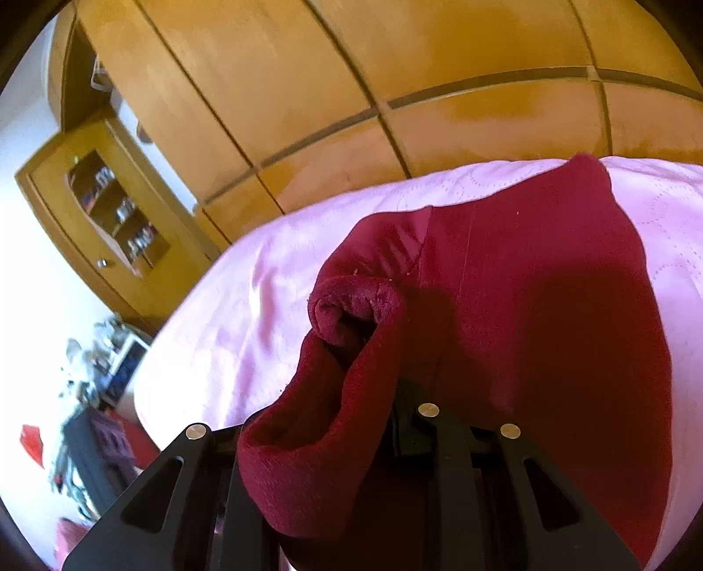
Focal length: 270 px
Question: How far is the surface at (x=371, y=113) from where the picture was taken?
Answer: 0.429 m.

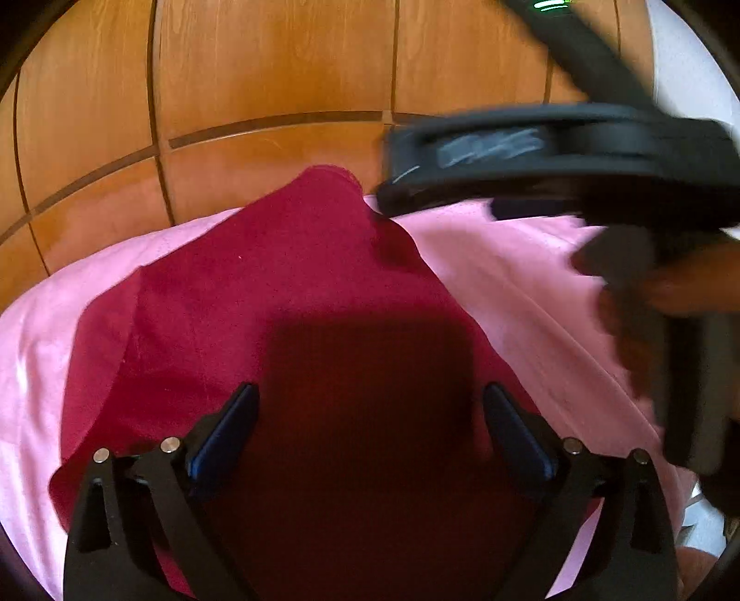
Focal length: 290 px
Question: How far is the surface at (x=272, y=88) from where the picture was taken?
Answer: 0.317 m.

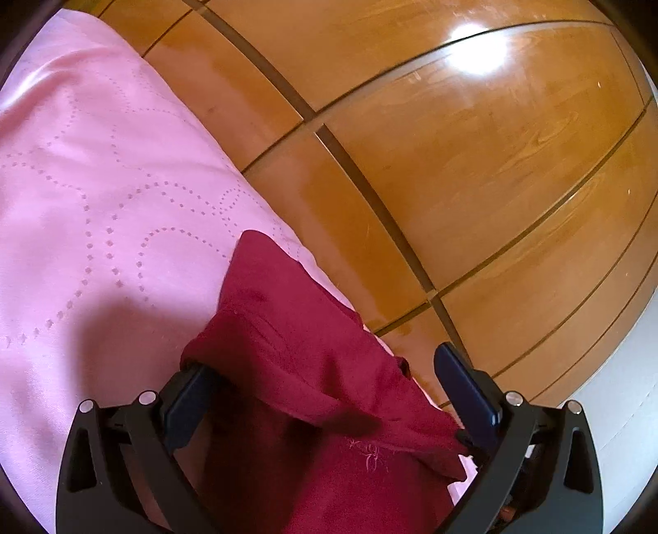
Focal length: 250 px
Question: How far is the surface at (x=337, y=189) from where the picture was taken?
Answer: 0.395 m.

